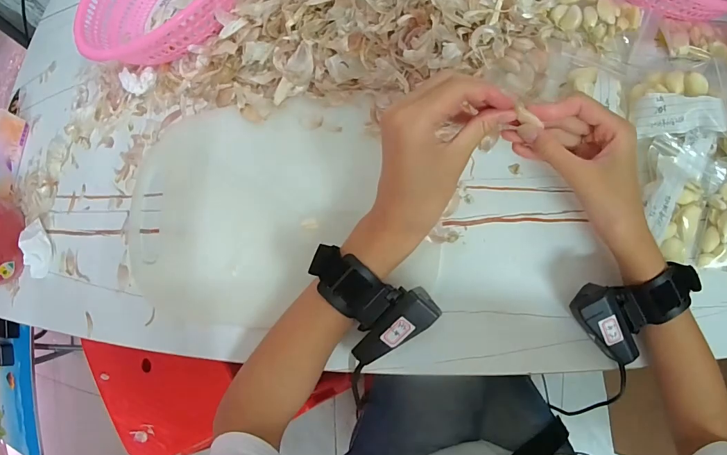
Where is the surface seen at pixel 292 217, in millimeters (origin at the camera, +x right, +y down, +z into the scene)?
(-62, -9, 370)

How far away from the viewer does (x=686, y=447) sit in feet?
0.829

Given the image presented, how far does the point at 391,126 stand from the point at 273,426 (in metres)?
0.249

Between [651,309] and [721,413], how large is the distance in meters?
0.133

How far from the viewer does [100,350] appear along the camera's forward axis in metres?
0.648

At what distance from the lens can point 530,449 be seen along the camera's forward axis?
0.395 meters

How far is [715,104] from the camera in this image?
0.276 metres

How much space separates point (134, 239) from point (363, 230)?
267 millimetres

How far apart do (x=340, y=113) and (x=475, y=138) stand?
151 millimetres

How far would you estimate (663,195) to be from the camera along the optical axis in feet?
0.948

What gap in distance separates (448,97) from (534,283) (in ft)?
0.574

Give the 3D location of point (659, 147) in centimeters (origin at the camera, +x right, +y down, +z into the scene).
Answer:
(25.3, -7.4, 30.1)

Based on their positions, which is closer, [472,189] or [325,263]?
[325,263]

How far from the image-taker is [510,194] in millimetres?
348

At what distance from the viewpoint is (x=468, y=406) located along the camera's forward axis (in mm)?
443

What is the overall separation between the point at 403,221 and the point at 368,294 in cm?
5.6

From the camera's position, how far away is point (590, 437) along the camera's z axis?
90.3 centimetres

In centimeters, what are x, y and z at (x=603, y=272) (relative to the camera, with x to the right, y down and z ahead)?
(20.3, 3.8, 32.1)

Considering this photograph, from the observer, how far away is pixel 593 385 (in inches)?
36.64
